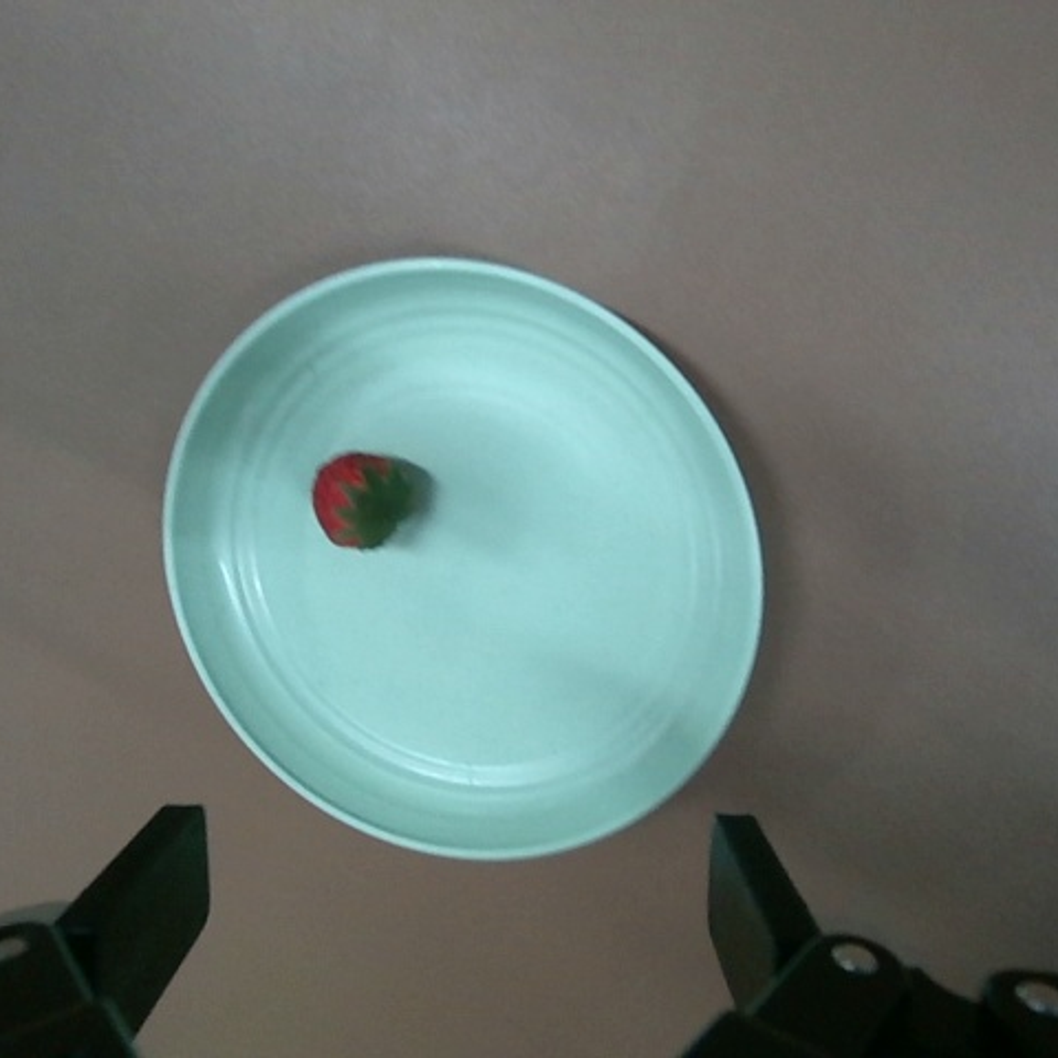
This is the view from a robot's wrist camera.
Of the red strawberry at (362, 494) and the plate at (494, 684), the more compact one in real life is the red strawberry.
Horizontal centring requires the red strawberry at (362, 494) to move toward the right.
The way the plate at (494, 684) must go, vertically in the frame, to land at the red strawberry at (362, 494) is up.
